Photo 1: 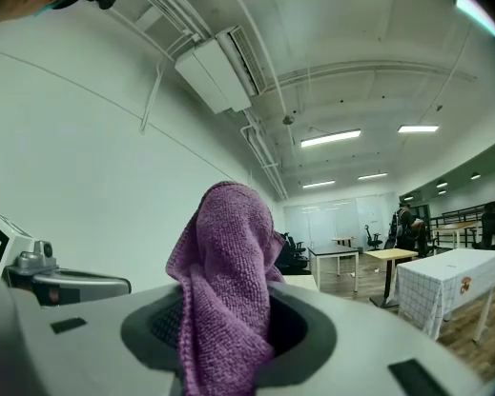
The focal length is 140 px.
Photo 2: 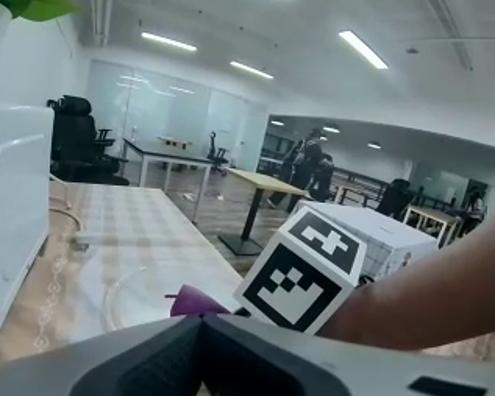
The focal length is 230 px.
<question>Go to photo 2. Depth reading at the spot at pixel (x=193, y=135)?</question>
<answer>5.57m</answer>
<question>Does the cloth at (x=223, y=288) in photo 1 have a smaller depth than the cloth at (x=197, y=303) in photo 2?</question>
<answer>Yes</answer>
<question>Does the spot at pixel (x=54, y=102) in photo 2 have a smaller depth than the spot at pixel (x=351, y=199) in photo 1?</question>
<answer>Yes</answer>
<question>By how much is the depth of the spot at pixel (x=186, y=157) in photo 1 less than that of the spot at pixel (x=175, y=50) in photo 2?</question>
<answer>3.43m</answer>
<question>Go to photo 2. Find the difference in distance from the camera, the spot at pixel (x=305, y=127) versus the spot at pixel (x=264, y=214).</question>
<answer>1.90m</answer>
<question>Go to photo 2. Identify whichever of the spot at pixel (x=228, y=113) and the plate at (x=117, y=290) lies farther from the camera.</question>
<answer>The spot at pixel (x=228, y=113)</answer>
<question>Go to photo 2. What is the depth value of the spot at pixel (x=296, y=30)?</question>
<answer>4.35m</answer>
